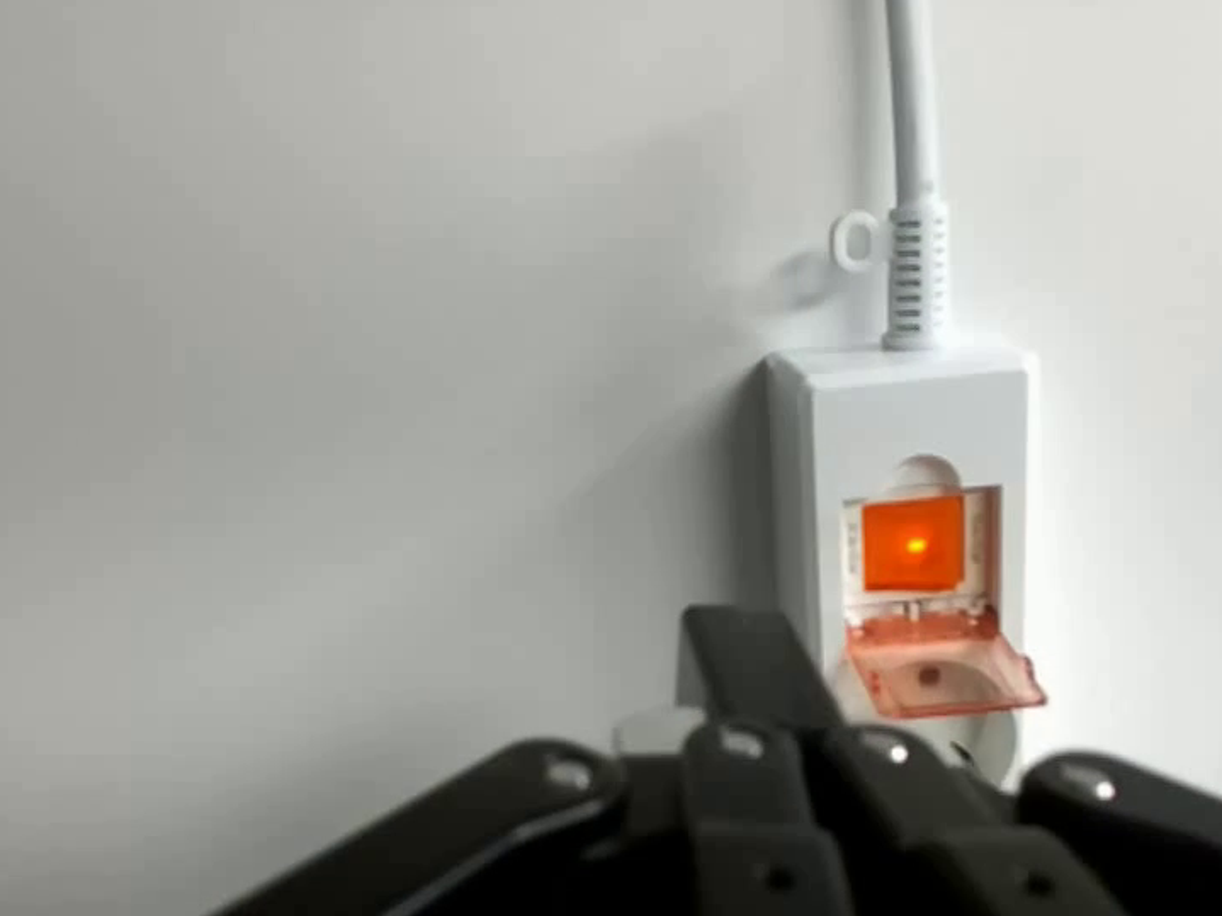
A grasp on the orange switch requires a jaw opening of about 23 mm.
